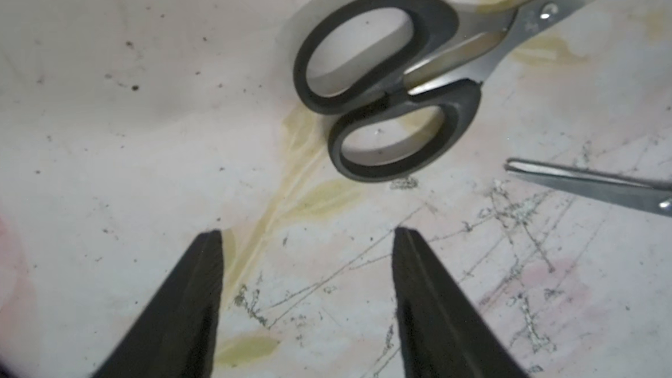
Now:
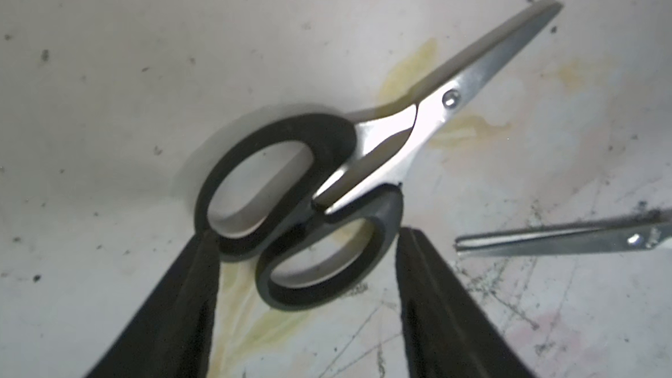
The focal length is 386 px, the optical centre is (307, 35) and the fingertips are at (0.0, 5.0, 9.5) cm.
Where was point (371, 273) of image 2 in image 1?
[428, 166]
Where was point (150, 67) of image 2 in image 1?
out of view
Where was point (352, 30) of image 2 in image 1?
out of view
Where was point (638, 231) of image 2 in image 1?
out of view
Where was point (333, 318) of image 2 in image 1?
[378, 207]
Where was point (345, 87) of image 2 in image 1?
out of view
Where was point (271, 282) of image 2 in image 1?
[340, 149]
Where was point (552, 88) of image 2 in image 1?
[635, 32]
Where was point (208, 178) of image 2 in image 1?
[314, 30]
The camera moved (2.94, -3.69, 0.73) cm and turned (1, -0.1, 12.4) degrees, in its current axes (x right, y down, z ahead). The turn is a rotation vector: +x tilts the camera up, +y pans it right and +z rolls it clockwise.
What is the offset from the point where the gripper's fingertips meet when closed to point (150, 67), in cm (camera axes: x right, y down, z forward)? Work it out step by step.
Match in image 1: out of view, so can't triangulate
Depth by eye: about 9.7 cm
Right of the camera = (x - centre x) * depth / focal length = (150 - 307) * 9.7 / 386 = -3.9 cm
Down from the camera = (y - centre y) * depth / focal length = (67 - 35) * 9.7 / 386 = 0.8 cm
From the fingertips = (right, down, depth) - fingertips = (-3.9, 0.8, 9.7) - (0.0, 5.0, 9.5) = (-3.9, -4.2, 0.2) cm
Would closing now pinch that exact spot? no
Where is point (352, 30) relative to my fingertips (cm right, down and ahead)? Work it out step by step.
Match in image 1: out of view, so can't triangulate
Depth by eye: about 10.2 cm
Right of the camera = (x - centre x) * depth / focal length = (352 - 307) * 10.2 / 386 = 1.2 cm
Down from the camera = (y - centre y) * depth / focal length = (30 - 35) * 10.2 / 386 = -0.1 cm
From the fingertips = (right, down, depth) - fingertips = (1.2, -0.1, 10.2) - (0.0, 5.0, 9.5) = (1.2, -5.1, 0.7) cm
Would closing now pinch that exact spot? no
